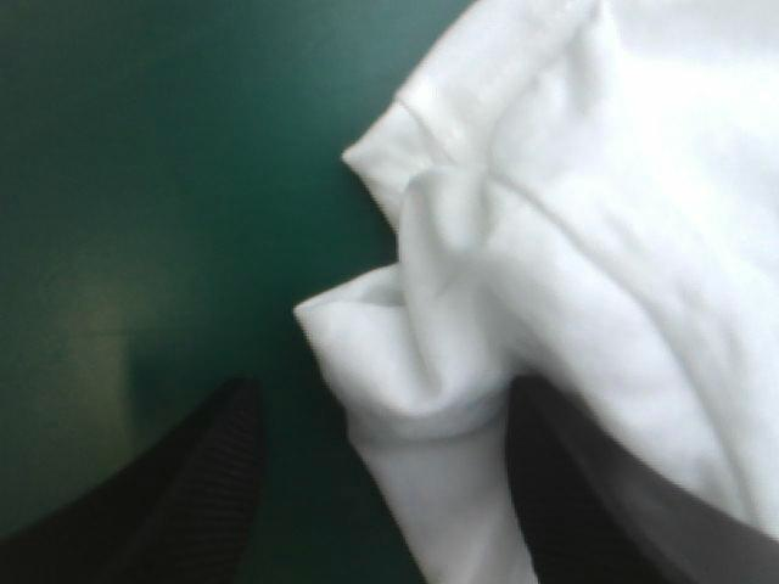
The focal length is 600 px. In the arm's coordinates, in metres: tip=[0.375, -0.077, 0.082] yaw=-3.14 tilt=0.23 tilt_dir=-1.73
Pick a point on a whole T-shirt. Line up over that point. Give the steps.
Whole T-shirt: pixel (569, 169)
Where the gripper would land: (392, 420)
Gap right in the image ≈ 0.034 m
Gap up in the image ≈ 0.049 m
Image right, in the arm's axes = (cos(yaw), sin(yaw)) = (cos(-3.14), sin(-3.14)) = (-1.000, -0.002)
Image up, in the arm's axes = (-sin(yaw), cos(yaw)) = (0.002, -1.000)
Move = gap right × image right + gap up × image up = 0.034 × (-1.000, -0.002) + 0.049 × (0.002, -1.000) = (-0.034, -0.049) m
Goal = tip + move = (0.375, -0.077) + (-0.034, -0.049) = (0.341, -0.126) m
Distance to move = √((-0.034)² + (-0.049)²) = 0.060 m
Lined up already (within 0.02 m)? 0.060 ≥ 0.02, so no
